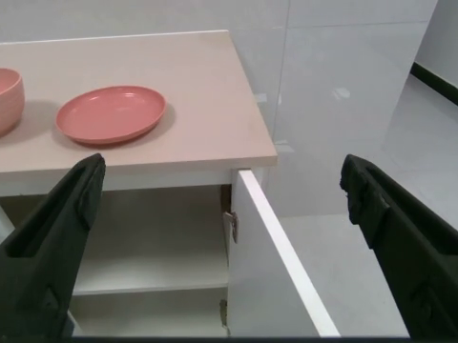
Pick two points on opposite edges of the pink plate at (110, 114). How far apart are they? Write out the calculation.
Actual size ≈ 16.2 cm
Endpoints: (56, 122), (165, 107)
Size in the image = √((165 - 56)² + (122 - 107)²) = 110 px
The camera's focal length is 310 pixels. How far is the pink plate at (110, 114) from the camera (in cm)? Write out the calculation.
Depth = focal length × actual size / size in the image = 310 × 16.2 / 110 = 45.7 cm
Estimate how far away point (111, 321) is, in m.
0.868
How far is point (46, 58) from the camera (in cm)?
71.0
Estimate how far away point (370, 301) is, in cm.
99.2
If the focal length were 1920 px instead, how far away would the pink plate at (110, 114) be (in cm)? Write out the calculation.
Depth = focal length × actual size / size in the image = 1920 × 16.2 / 110 = 282.8 cm
